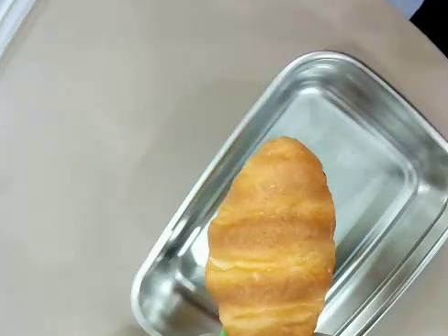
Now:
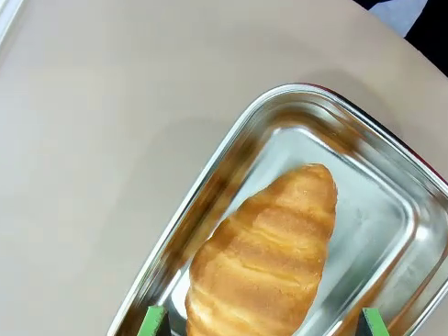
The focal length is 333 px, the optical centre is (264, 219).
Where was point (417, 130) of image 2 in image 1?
[420, 102]
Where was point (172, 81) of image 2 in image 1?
[202, 44]
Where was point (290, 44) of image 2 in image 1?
[312, 18]
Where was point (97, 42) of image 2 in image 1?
[130, 5]
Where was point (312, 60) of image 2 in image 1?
[331, 33]
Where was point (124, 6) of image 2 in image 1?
out of view
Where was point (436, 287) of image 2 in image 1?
[437, 236]
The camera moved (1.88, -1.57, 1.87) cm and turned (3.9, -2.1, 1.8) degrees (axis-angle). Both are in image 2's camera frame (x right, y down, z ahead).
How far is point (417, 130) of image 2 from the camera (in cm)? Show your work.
Same point in image 1: (420, 102)
Lens distortion: too large to triangulate
Estimated depth ≈ 18.1 cm
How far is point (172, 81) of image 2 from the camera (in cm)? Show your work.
Same point in image 1: (202, 44)
Lens distortion: too large to triangulate
Estimated depth ≈ 17.9 cm
